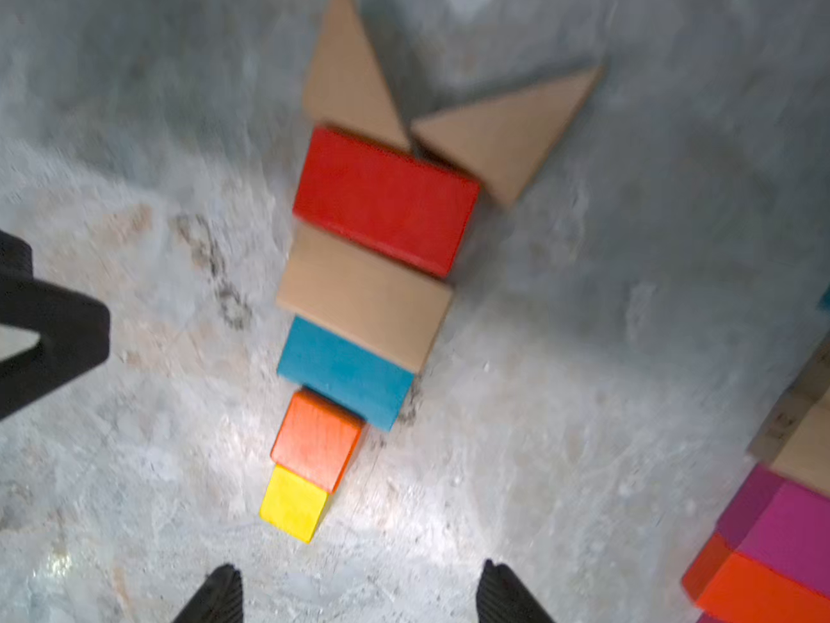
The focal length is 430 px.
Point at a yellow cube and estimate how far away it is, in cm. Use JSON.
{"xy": [294, 504], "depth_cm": 17.8}
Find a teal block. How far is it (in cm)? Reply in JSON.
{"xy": [324, 363], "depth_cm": 16.2}
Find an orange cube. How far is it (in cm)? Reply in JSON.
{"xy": [319, 432], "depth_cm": 16.6}
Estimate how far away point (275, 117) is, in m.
0.178
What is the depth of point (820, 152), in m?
0.142
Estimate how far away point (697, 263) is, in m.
0.154
